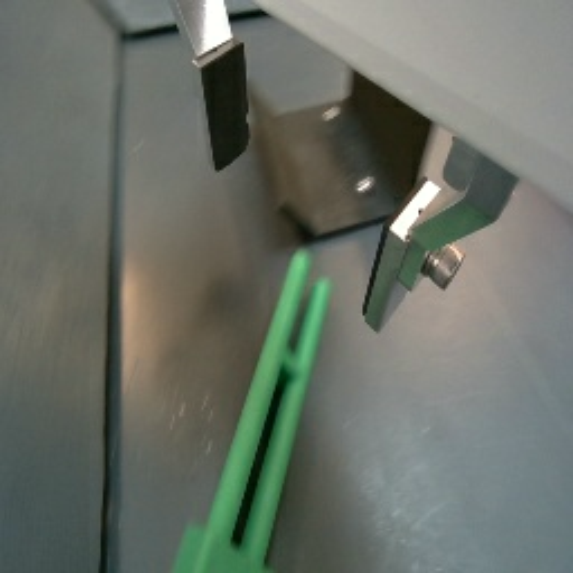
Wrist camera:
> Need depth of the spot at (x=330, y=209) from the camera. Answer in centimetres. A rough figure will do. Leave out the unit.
27
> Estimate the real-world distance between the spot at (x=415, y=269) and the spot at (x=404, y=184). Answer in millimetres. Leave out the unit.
167
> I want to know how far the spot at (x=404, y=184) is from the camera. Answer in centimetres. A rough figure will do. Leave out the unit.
26
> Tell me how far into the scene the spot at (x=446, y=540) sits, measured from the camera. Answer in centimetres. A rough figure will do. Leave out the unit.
17
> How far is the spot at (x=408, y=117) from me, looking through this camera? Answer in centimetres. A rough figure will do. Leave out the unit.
24
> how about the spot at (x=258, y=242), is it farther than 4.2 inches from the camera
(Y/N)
Y.
